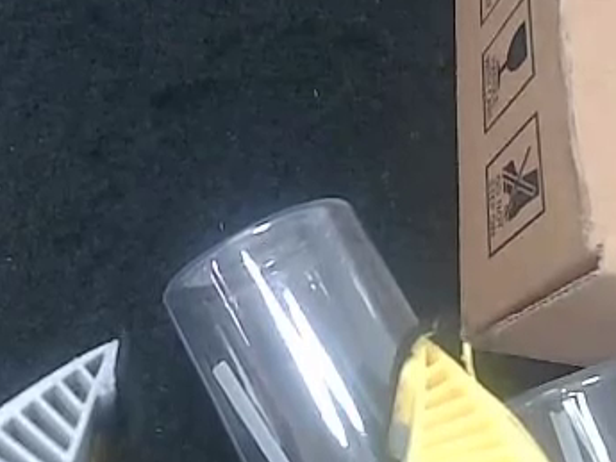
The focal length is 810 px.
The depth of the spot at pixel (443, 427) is 11.3 cm.
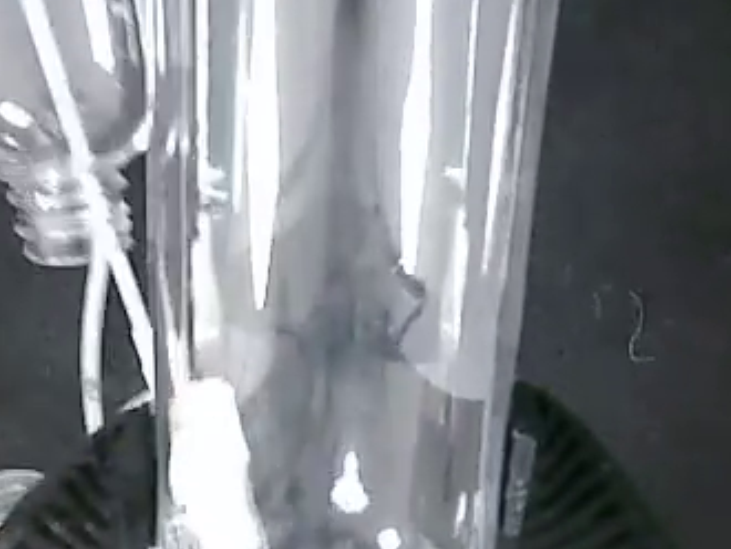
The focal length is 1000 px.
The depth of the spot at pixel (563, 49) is 18.0 cm.
